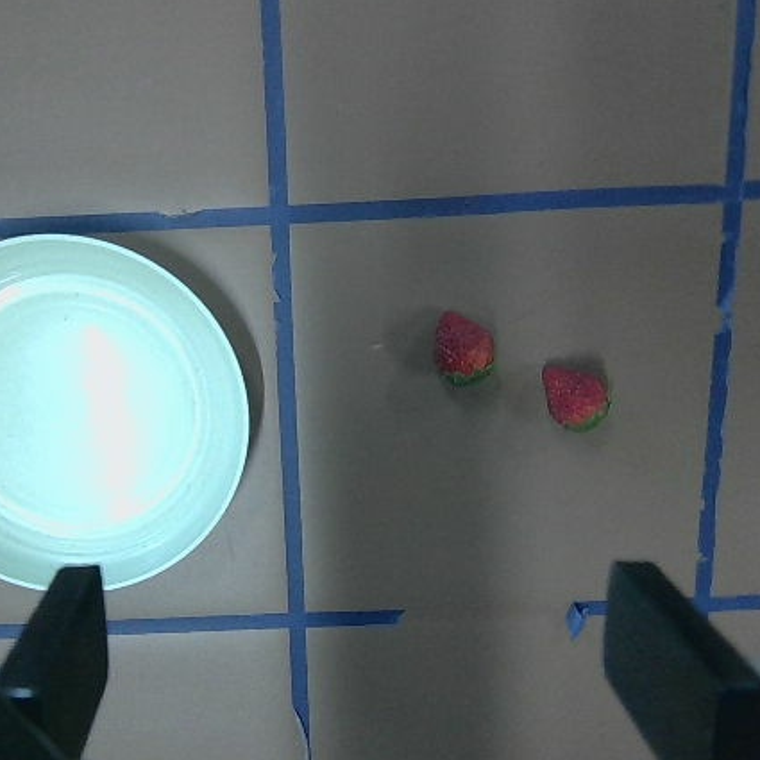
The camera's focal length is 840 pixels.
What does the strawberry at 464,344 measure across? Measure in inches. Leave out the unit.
1
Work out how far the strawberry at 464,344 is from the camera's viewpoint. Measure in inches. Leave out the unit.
17
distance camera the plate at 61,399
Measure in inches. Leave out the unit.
18
